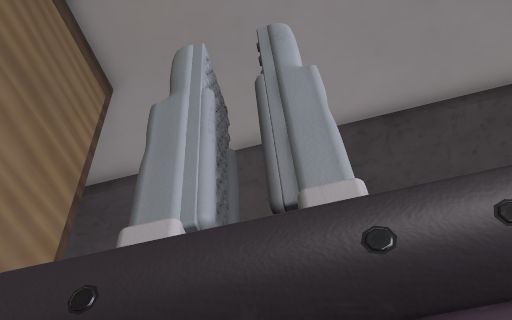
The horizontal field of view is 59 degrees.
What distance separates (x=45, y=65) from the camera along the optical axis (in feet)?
1.426

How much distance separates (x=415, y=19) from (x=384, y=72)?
0.274 ft

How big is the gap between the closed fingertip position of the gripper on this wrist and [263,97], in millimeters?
41

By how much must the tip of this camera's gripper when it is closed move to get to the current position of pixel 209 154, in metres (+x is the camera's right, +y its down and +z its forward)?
(-0.005, 0.028, -0.049)

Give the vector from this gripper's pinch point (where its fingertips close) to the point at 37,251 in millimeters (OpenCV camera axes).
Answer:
(-166, 101, 205)

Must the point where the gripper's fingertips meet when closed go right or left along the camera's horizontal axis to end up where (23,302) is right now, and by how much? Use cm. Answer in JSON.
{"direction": "left", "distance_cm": 3.0}

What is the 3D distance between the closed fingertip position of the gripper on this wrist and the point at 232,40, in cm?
47.3

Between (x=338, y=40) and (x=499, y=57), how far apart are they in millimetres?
242

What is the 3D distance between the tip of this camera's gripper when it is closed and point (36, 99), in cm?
31.9

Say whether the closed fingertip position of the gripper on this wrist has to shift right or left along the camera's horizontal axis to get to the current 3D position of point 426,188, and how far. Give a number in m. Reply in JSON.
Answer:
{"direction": "right", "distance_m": 0.030}

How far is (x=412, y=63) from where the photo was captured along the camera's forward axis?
2.128 ft

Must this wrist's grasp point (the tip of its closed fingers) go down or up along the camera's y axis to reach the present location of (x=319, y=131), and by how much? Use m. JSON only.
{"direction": "down", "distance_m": 0.023}

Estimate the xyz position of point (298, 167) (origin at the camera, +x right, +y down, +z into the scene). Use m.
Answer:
(0.008, 0.001, 0.089)

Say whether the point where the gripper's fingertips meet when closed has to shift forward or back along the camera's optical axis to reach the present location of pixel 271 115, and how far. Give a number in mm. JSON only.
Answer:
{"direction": "back", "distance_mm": 45}

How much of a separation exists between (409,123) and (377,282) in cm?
67.1

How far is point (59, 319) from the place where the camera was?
0.065 meters

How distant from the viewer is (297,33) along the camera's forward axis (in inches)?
23.82

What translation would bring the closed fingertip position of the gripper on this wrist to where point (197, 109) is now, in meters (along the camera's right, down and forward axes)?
(-0.010, 0.016, -0.036)

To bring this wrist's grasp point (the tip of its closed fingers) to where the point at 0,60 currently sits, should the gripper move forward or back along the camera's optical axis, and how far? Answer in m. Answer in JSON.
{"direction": "forward", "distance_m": 0.216}

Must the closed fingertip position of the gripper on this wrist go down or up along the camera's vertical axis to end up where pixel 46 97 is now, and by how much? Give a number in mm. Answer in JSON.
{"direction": "up", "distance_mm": 29}
